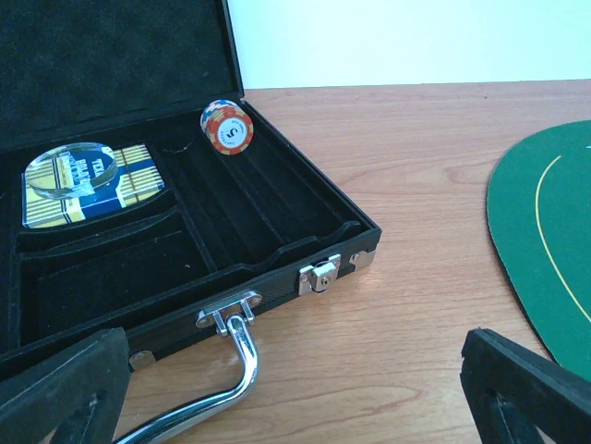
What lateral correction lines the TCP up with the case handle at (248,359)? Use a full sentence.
The side-to-side move that centers the gripper on the case handle at (248,359) is 22 mm to the left.

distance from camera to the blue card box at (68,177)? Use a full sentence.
The depth of the blue card box at (68,177) is 253 mm.

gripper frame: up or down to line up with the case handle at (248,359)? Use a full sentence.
In the end effector's frame, the vertical direction toward the case handle at (248,359) is down.

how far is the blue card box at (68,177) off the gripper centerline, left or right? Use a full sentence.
The TCP must translate sideways to align with the blue card box at (68,177), by 160 mm to the left.

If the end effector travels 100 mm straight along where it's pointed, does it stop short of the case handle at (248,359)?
No

